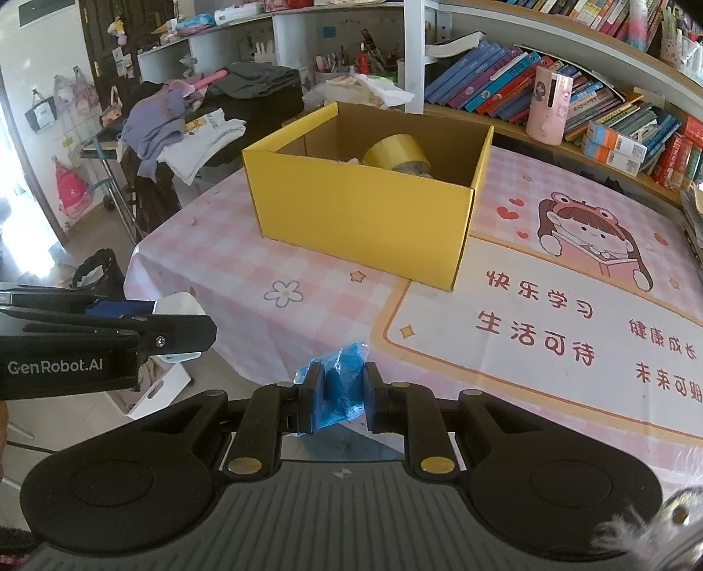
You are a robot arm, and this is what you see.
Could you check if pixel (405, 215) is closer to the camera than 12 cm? no
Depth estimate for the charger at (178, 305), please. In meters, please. approx. 0.164 m
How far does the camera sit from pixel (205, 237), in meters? approx. 0.411 m
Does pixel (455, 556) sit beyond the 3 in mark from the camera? no
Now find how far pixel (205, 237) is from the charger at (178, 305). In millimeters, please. approx. 277 mm
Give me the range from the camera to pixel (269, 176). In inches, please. approx. 12.8 in
